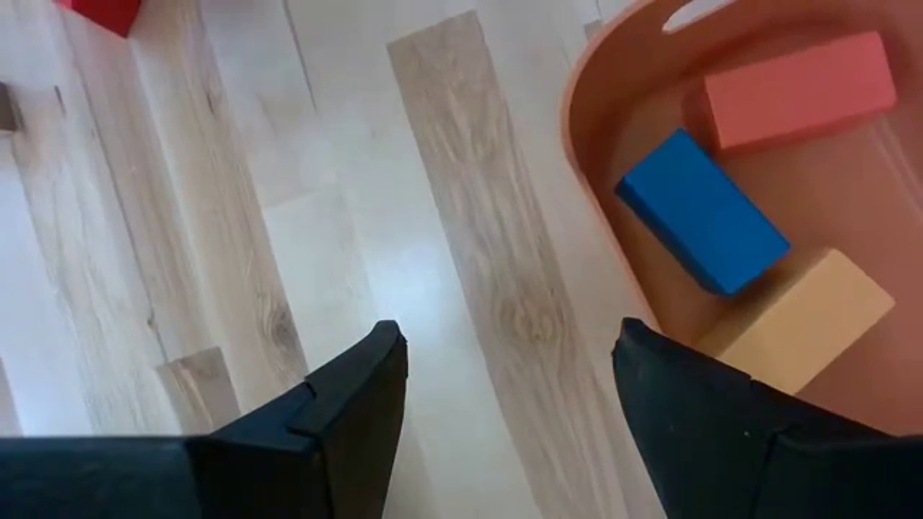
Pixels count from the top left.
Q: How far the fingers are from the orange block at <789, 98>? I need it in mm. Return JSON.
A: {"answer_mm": 149}
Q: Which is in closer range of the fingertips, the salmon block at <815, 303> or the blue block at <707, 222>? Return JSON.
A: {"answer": "blue block"}
